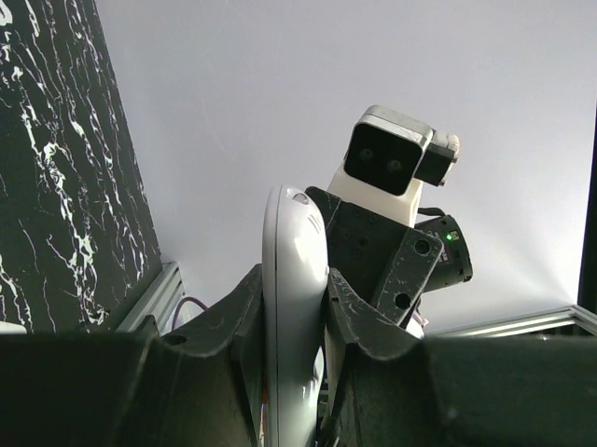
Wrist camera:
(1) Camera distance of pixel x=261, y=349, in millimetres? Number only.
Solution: 103
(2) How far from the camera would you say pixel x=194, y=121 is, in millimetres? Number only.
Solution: 697
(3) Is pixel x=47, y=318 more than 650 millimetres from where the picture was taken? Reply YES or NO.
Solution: NO
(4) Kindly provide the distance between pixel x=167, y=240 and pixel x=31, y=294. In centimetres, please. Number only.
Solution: 42.8
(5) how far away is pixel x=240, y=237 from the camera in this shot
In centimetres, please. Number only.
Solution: 76.7
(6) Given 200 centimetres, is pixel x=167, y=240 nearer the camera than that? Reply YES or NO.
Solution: YES
